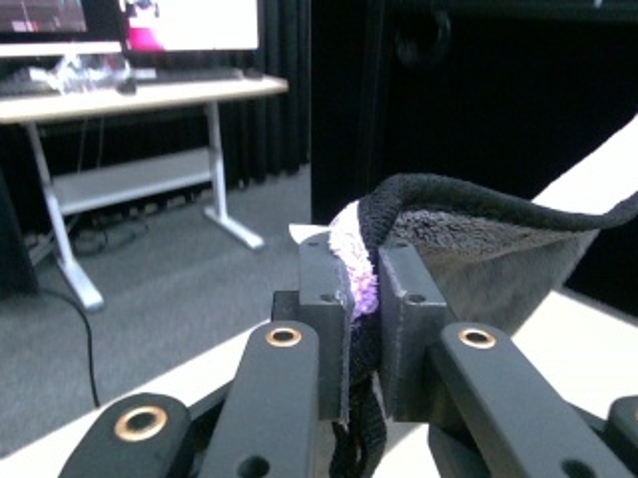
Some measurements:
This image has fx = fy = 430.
Looking at this photo, what's the depth of the spot at pixel [337, 138] (centimetres)? -> Approx. 167cm.
What distance separates the spot at pixel [106, 164] from the camera (centimetres)? -> Approx. 204cm.
Tell me the distance from the viewpoint to the spot at pixel [228, 251]. Use centimetres. -> Approx. 215cm.
Work out how far the spot at pixel [58, 417] is from the spot at pixel [116, 283]. Use centimetres. -> Approx. 70cm.
